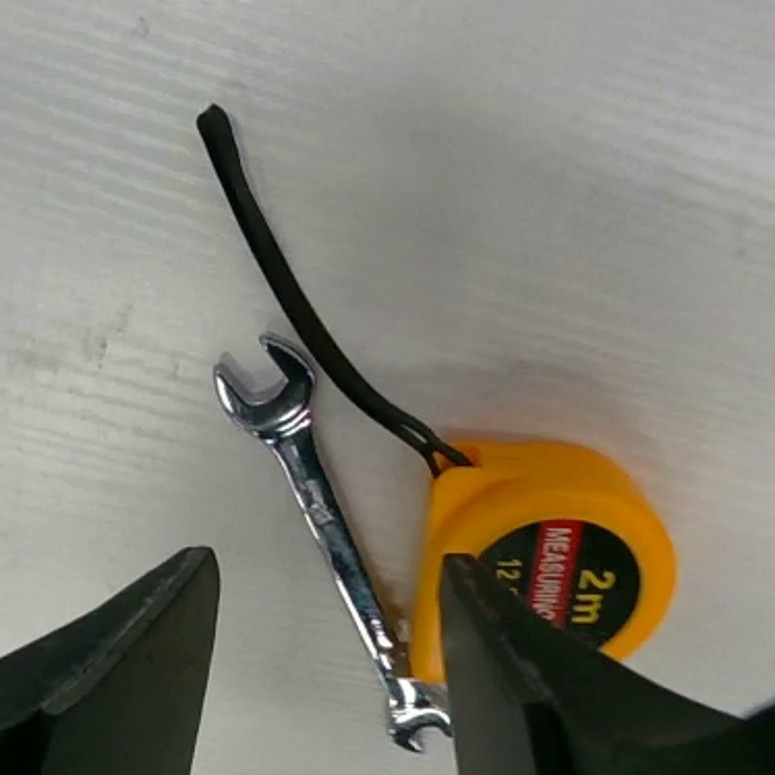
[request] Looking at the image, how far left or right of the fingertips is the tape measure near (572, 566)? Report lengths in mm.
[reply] 51 right
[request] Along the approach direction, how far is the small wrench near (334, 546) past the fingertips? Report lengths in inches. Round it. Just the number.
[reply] 1
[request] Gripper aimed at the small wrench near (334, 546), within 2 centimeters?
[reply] no
